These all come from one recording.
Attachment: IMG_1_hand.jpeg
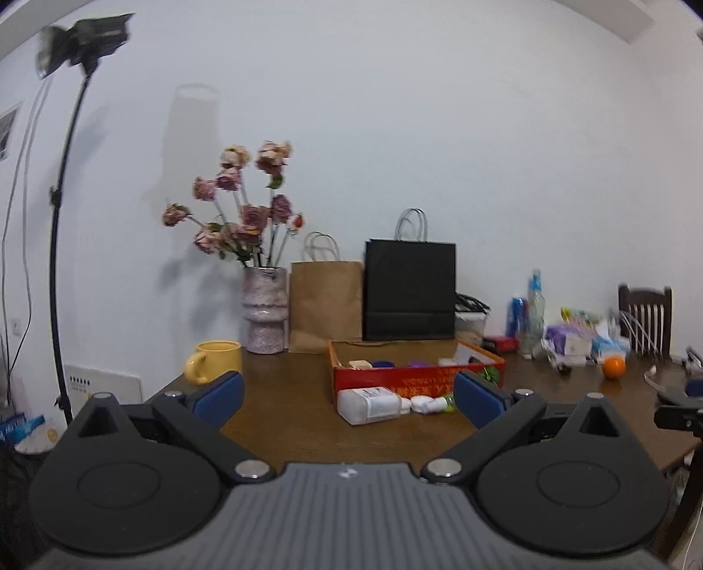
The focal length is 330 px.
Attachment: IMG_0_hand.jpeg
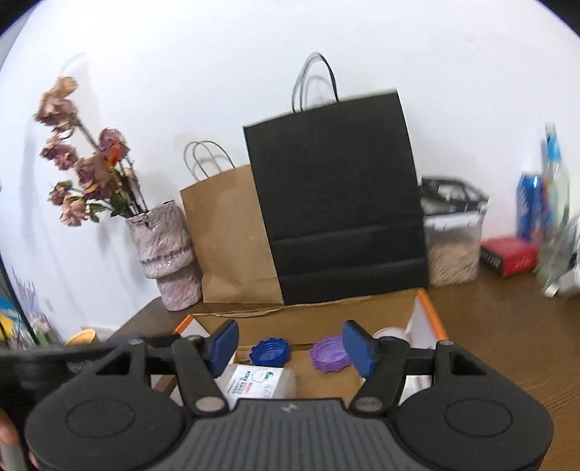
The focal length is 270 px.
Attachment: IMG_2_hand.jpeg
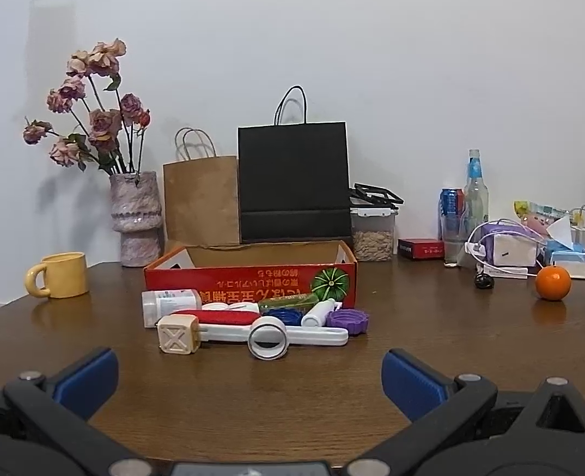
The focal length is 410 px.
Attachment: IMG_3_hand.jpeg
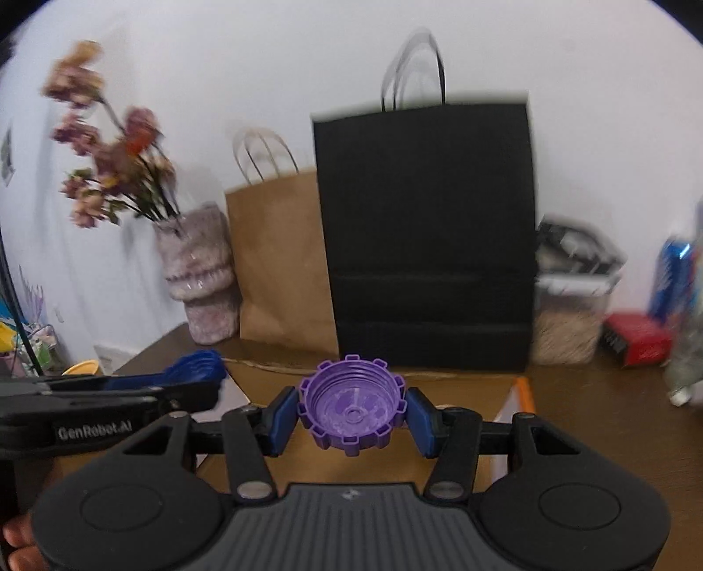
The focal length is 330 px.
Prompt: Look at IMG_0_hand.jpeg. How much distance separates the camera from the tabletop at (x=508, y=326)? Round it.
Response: It's roughly 11 inches from the lens.

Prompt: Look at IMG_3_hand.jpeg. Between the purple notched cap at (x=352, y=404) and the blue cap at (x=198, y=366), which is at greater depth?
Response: The blue cap is further.

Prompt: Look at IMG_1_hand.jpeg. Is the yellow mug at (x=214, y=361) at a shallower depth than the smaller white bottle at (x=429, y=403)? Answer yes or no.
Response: No

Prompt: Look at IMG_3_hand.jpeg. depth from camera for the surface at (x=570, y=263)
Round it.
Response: 12 inches or so.

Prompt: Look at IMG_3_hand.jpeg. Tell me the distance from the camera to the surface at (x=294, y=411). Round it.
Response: That's 5 inches.

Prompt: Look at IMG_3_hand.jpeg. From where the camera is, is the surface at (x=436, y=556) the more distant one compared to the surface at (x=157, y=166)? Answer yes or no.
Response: No

